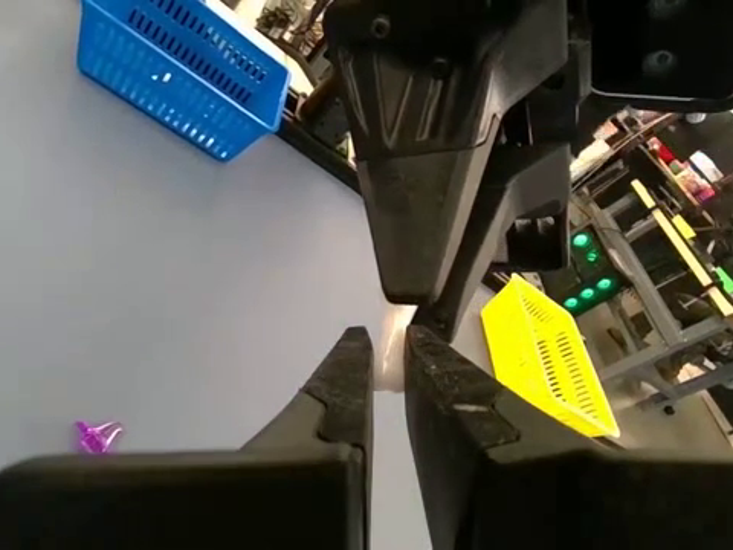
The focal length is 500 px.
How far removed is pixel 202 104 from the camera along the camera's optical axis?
0.352 metres

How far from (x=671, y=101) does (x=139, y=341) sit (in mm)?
252

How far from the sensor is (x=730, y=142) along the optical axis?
3.579m

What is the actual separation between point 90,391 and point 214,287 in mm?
106

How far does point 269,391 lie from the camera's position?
297 millimetres

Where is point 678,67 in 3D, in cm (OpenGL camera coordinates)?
(9.3, 6.2, -15.2)

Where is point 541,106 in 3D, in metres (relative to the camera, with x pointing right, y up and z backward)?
(0.057, 0.055, -0.165)

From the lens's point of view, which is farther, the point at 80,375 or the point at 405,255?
the point at 80,375

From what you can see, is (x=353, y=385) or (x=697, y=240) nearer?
(x=353, y=385)

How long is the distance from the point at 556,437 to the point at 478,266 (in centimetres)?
7.5

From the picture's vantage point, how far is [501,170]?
0.151 meters

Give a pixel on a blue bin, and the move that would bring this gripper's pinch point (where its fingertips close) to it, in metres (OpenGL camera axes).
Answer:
(167, 113), offset (-0.151, 0.138, -0.248)

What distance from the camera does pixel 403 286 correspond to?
0.109 metres

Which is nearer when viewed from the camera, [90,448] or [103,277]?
[90,448]

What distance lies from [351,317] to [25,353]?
0.233 m

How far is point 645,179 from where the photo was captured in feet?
11.929

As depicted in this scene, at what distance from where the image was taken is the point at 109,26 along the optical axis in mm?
310

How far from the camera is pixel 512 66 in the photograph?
12.3 centimetres
